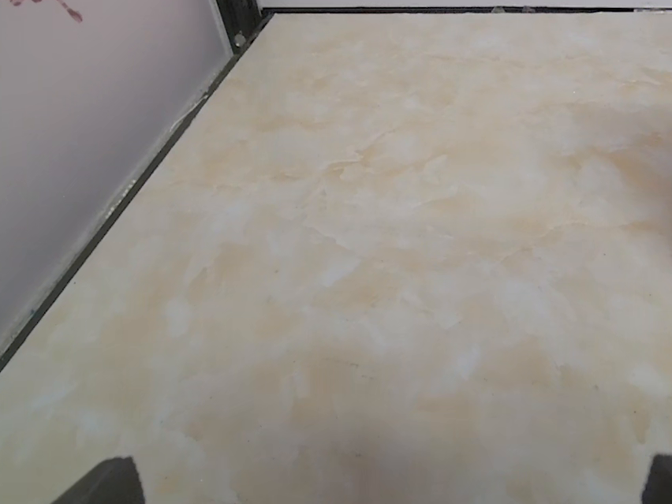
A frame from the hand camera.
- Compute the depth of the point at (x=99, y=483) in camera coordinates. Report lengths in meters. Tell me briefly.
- It's roughly 0.092 metres from the lens.
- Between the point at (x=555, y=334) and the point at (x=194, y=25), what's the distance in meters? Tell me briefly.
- Straight line: 0.437 metres.
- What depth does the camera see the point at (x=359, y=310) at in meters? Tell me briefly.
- The depth is 0.268 metres.
